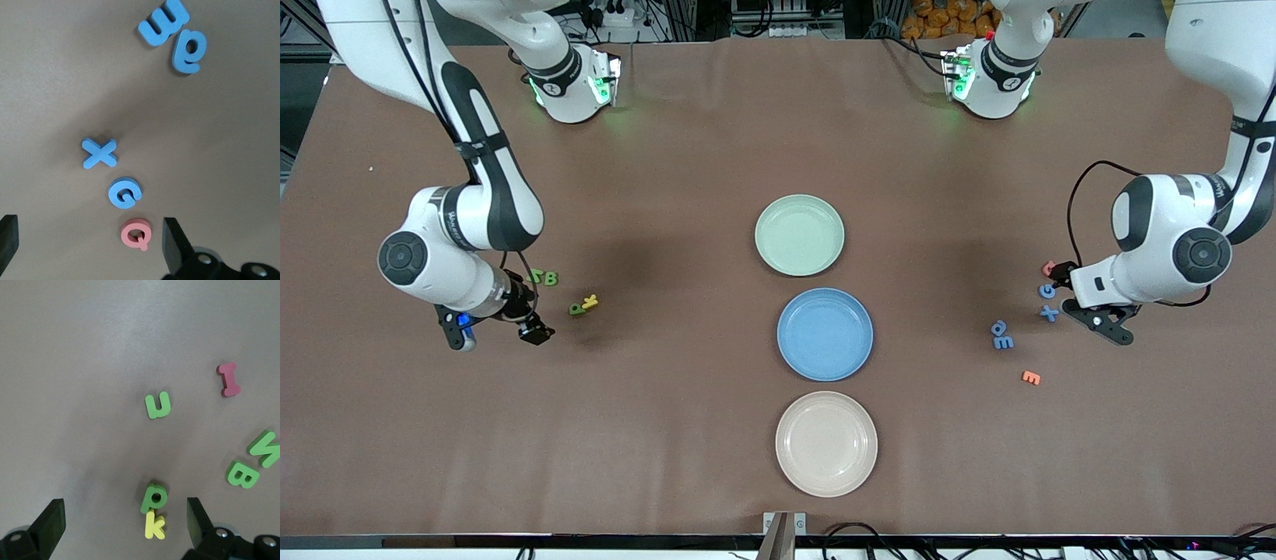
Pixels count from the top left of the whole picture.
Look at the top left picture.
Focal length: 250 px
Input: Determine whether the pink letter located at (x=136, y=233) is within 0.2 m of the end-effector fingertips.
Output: Yes
